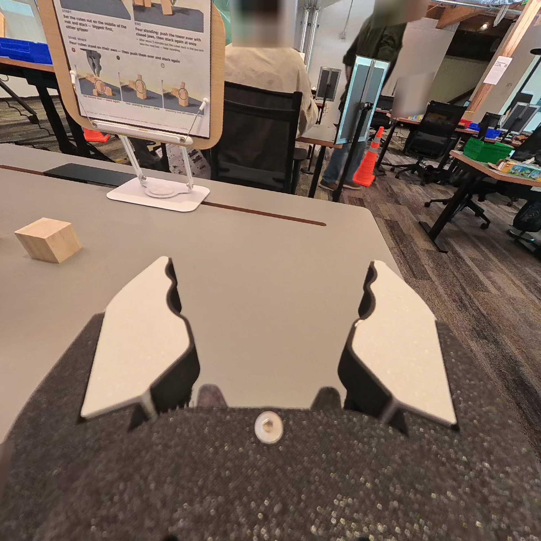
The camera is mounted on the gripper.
does the chair at (x=257, y=137) sit further than 200 cm away from the lens
Answer in JSON.
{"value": false}
Which is the more distant of the orange cone at (x=367, y=164) and pixel (x=242, y=81)? Answer in JSON.
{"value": "orange cone at (x=367, y=164)"}
What's the z-distance of the wooden cube at (x=48, y=240) from the camera, in cm? Answer in JSON.
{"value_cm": 35.5}
